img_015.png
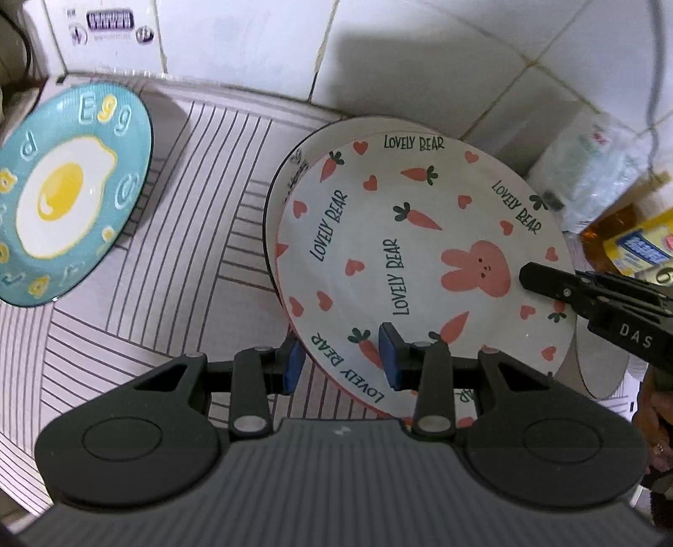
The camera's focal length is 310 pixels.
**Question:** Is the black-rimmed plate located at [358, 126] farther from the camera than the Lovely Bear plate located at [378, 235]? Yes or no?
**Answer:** yes

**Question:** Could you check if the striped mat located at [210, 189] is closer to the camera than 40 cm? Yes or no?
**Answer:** yes

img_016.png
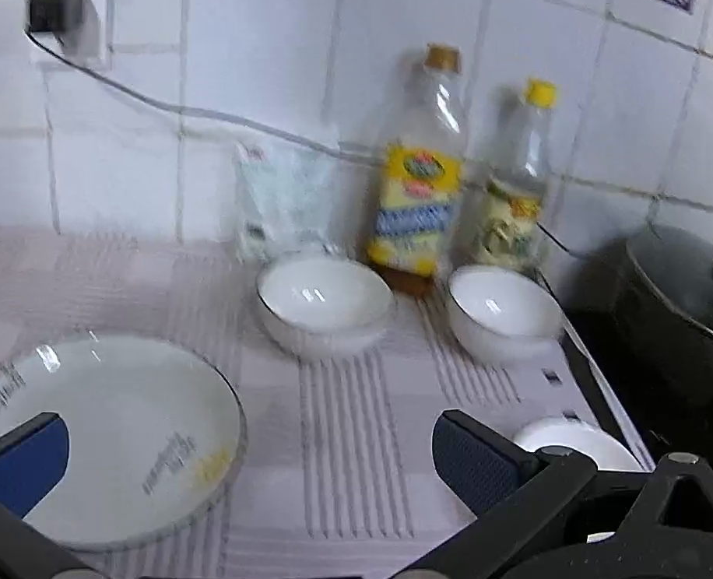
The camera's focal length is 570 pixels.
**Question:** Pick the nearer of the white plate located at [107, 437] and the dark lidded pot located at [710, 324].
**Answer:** white plate

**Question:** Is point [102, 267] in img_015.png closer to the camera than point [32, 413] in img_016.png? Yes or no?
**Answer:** yes

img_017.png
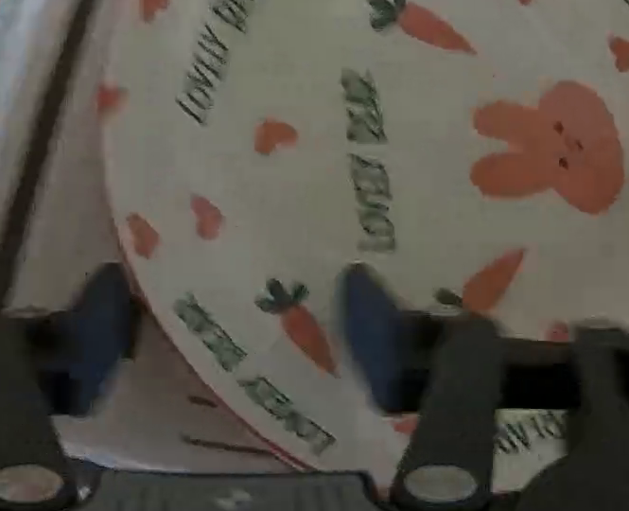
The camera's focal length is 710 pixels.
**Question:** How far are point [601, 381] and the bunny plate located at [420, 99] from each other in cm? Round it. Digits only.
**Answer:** 12

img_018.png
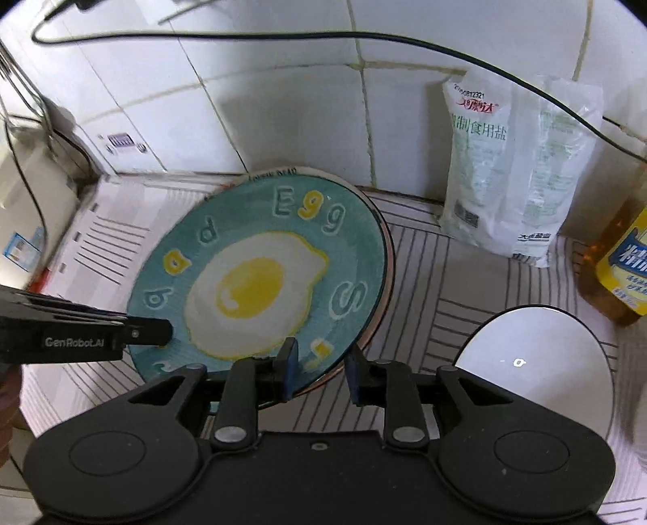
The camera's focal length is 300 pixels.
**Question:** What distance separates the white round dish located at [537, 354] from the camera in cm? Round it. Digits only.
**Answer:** 15

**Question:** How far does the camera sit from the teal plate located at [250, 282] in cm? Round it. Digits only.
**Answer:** 21

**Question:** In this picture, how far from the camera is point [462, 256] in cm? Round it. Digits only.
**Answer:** 22

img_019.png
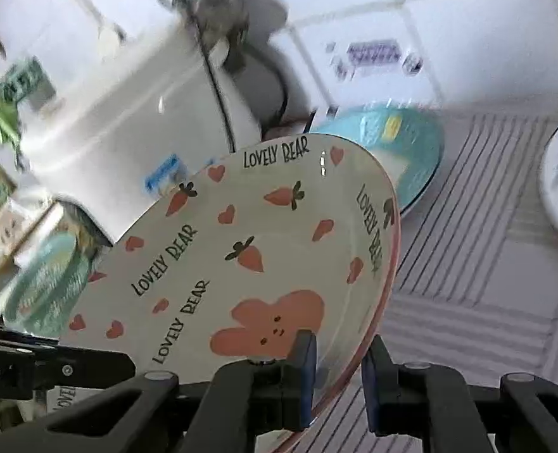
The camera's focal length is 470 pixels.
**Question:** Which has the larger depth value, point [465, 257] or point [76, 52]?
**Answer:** point [76, 52]

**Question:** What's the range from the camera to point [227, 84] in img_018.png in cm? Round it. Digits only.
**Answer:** 21

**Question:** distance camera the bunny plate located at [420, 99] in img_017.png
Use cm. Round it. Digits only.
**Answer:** 19

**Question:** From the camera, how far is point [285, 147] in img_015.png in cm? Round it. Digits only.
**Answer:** 23

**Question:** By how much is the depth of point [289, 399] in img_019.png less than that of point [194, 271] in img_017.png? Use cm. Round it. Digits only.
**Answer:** 6

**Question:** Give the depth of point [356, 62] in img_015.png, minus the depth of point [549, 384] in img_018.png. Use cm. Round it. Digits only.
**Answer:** 3

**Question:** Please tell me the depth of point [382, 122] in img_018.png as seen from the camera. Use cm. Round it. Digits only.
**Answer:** 21

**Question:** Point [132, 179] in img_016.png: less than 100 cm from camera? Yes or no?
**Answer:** yes

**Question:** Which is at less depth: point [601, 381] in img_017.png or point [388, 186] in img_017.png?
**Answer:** point [601, 381] in img_017.png

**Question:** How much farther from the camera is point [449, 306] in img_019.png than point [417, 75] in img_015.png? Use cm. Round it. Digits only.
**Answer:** 10

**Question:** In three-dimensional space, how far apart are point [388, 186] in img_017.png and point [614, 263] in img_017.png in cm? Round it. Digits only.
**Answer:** 7

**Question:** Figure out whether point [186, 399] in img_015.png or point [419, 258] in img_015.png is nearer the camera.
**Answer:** point [186, 399] in img_015.png

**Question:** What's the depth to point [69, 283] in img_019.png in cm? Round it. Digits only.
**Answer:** 51

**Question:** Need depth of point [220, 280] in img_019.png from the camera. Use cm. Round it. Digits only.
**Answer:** 22

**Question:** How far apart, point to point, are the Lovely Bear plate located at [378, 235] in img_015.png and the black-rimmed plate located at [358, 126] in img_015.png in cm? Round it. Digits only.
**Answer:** 10

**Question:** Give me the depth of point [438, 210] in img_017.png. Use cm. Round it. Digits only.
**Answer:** 19

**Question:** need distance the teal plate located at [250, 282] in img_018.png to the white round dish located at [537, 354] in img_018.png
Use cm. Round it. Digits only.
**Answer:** 20

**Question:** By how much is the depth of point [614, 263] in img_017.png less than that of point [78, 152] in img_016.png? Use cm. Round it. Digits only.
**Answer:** 36

